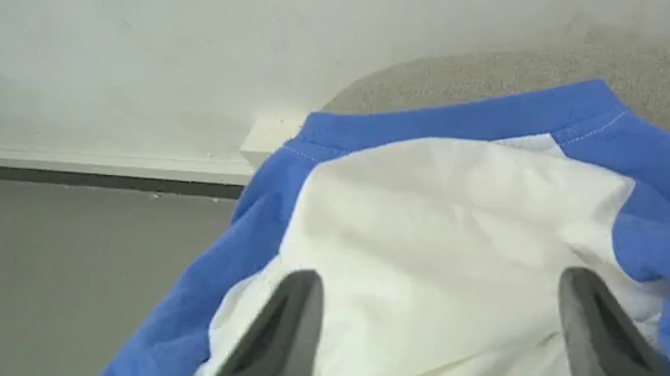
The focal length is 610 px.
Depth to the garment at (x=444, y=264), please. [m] 0.209 m
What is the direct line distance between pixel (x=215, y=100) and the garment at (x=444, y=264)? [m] 0.527 m
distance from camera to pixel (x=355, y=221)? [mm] 240 mm
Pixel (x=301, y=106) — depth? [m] 0.653 m
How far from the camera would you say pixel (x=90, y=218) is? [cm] 102.8 cm
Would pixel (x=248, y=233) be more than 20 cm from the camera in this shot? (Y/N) Y
